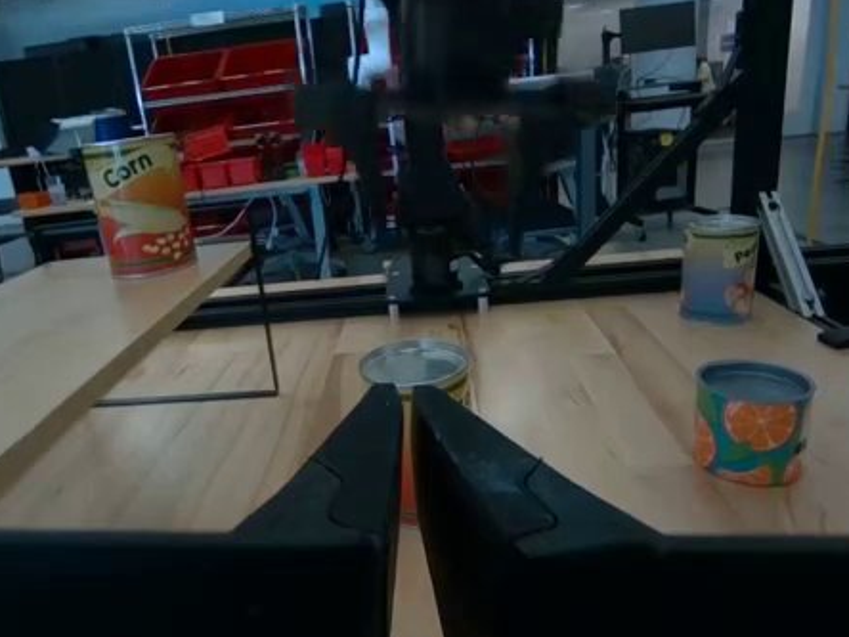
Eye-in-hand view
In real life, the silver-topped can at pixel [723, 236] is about 4.2 inches long.
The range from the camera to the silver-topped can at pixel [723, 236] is 23.8 inches.
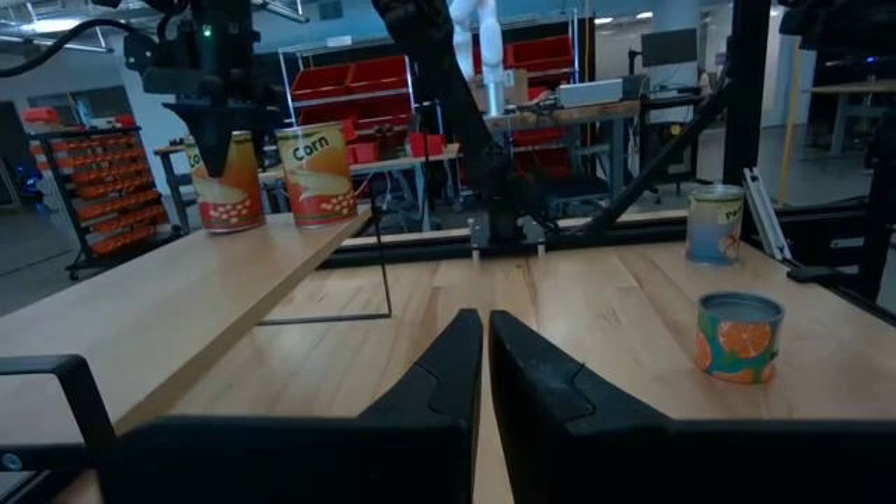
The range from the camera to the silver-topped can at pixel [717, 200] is 23.7 inches.
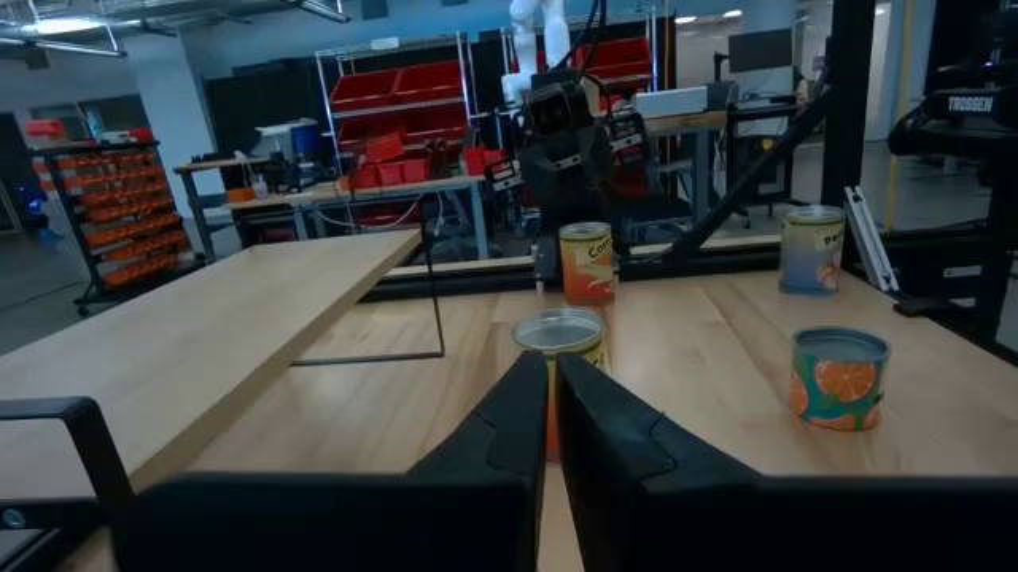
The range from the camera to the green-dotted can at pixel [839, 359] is 14.7 inches.
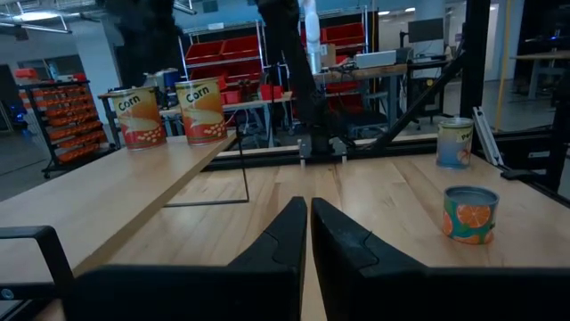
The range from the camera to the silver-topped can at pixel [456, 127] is 23.7 inches.
